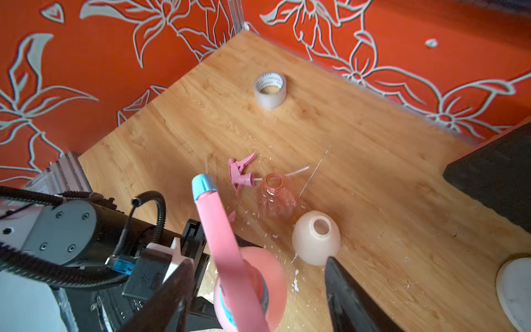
[INFO] shift to point the fingers at the pink-and-blue nozzle near (x=221, y=235): left 0.022 m / up 0.007 m
[INFO] the all-pink nozzle near (x=240, y=173) offset left or right of the gripper: left 0.051 m
[INFO] gripper approach distance the all-pink nozzle near (x=240, y=173): 0.326 m
[INFO] the cream bottle near (x=316, y=237) lateral offset relative to the gripper: right 0.076 m
